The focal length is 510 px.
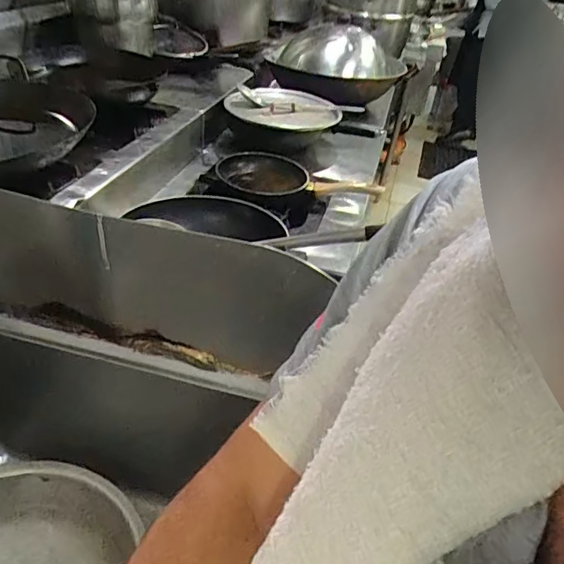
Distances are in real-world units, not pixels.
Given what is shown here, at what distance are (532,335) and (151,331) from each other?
0.549 metres

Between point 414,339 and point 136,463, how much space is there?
79.2cm

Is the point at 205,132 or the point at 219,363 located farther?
the point at 205,132

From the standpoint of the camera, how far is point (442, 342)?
0.580 feet

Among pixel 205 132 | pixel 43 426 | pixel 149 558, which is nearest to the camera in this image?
pixel 149 558

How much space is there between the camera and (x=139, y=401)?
2.752 ft

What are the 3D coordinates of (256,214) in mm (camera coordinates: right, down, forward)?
(-46, -122, 909)

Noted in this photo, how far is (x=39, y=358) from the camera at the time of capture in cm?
73.6

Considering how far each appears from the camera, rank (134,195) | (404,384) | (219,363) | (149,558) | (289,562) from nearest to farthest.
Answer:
(404,384)
(289,562)
(149,558)
(219,363)
(134,195)

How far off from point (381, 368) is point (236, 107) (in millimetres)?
1184

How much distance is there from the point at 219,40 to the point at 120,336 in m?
1.184

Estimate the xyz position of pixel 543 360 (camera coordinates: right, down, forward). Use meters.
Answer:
(0.082, 0.025, 0.159)

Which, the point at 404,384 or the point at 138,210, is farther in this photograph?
the point at 138,210

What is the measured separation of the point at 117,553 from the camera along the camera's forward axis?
69.1cm

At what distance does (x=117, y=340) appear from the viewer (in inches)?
25.89

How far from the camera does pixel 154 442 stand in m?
0.869

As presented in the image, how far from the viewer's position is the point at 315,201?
1.100 m

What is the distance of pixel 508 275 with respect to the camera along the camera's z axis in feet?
0.532

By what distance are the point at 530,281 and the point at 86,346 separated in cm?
60.7

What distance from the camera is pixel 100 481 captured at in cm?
69.1

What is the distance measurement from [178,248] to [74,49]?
2.539ft

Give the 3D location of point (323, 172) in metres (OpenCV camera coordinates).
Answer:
(0.106, -0.277, 1.284)

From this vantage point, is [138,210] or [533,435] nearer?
[533,435]
